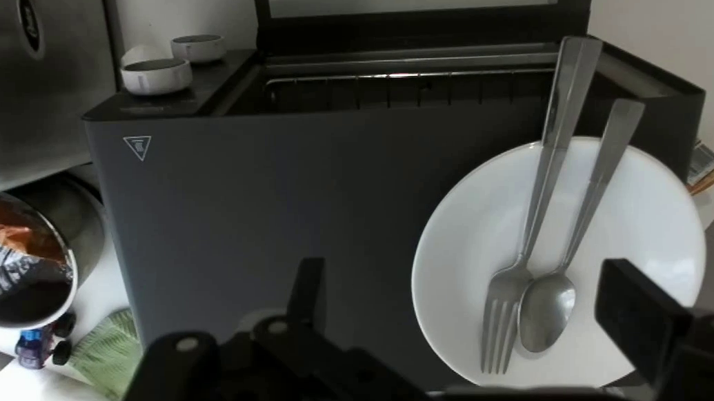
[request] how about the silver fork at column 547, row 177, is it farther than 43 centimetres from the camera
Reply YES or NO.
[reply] NO
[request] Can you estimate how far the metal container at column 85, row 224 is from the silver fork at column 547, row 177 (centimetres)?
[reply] 43.9 centimetres
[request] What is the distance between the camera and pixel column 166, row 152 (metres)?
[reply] 0.300 metres
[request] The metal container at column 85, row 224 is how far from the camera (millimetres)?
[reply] 506 millimetres
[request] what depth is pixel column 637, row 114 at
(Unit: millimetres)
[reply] 260 millimetres
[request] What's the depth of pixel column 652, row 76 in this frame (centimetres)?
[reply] 33.9 centimetres
